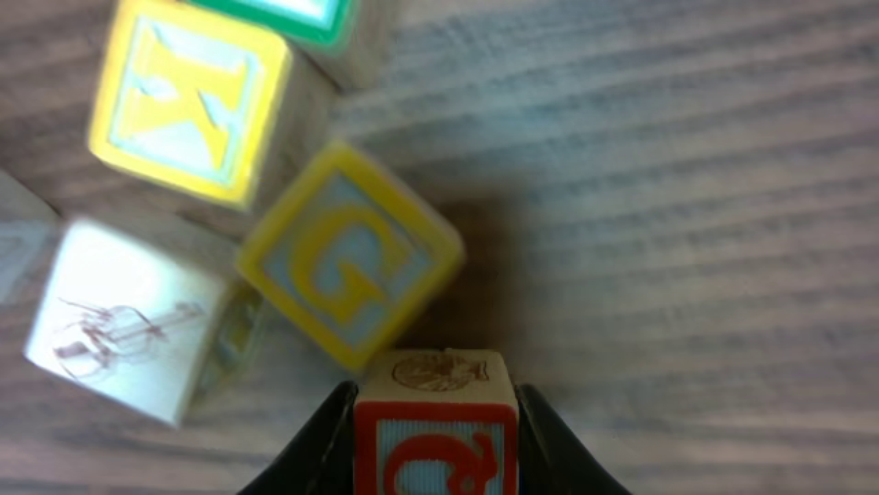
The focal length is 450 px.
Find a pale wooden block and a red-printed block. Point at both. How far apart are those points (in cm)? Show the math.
Pale wooden block: at (144, 332), depth ≈ 8.1 cm
Red-printed block: at (437, 406), depth ≈ 7.7 cm
Gap in the image plane ≈ 5.5 cm
Depth gap = 8.1 - 7.7 = 0.4 cm
Distance = √(gap in the image plane² + depth gap²) = √(5.5² + 0.4²) = 5.5 cm
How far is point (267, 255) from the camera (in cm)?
7.9
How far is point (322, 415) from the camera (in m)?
0.08
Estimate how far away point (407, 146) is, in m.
0.11
